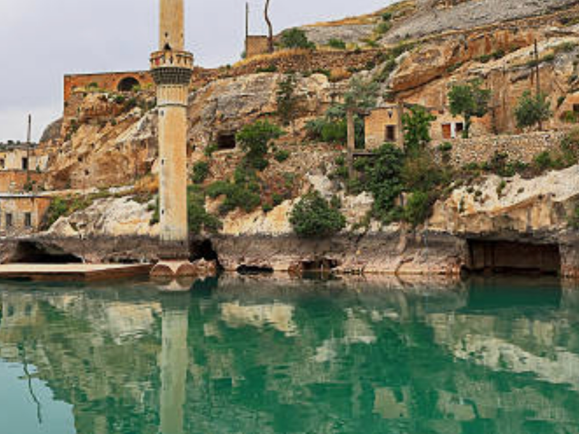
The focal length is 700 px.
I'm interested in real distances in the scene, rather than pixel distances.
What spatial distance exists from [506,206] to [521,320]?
10.1m

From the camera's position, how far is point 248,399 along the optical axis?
1091 cm

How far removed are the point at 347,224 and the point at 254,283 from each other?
221 inches

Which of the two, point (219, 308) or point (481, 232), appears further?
point (481, 232)

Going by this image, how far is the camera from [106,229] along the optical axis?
34.3 metres

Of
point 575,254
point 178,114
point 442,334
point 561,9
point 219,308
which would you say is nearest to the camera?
point 442,334

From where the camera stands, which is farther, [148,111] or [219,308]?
[148,111]

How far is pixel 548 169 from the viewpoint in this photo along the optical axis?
27227mm

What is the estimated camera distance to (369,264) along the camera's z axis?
99.2 feet

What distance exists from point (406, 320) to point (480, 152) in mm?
13376

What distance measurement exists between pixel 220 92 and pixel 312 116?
6479 mm

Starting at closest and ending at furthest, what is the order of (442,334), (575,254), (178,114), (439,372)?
1. (439,372)
2. (442,334)
3. (575,254)
4. (178,114)

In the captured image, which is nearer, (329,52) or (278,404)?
(278,404)

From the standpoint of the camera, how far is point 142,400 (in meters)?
10.9

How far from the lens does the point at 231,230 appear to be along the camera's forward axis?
108 ft

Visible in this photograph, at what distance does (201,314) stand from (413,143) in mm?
15329

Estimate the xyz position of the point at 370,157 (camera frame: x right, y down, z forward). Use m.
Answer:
(3.63, -2.72, 32.21)

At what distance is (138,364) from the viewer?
1341 cm

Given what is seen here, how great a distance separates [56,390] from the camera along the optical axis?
11.4 m

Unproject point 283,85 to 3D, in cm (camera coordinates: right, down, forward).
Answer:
(-40, -774, 4125)

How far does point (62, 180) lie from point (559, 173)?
3181 centimetres

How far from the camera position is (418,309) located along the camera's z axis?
20232mm

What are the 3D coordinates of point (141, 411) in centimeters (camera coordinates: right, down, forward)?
(-220, 289, 1034)
